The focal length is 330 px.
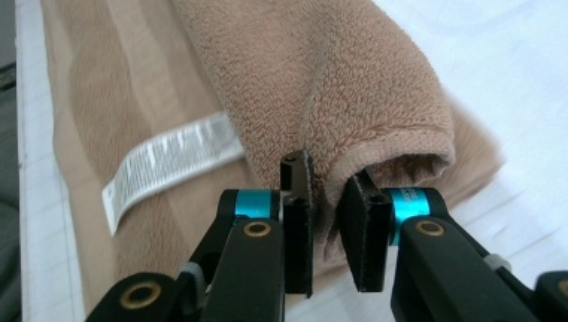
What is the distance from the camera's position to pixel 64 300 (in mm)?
162

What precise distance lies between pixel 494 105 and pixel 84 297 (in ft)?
0.74

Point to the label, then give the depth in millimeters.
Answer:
(170, 161), 176 millimeters

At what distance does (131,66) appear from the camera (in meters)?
0.23

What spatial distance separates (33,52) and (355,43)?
27.3 centimetres

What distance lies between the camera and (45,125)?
0.731 ft

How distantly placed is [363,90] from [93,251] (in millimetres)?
152

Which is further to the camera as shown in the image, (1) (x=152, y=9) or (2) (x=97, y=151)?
(1) (x=152, y=9)

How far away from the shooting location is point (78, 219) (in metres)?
0.18

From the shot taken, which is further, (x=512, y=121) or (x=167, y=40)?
(x=167, y=40)

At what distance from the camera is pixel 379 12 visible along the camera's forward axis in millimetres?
137

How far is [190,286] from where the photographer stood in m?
0.06

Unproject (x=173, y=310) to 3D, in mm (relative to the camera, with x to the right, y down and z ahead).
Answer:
(-18, 25, 53)

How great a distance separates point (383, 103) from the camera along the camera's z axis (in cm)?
10.3

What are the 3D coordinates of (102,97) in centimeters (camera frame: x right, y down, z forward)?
(-12.3, -4.3, 22.1)

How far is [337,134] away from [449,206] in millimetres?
74

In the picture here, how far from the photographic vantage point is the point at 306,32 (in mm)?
152

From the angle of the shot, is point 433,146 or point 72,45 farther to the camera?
point 72,45
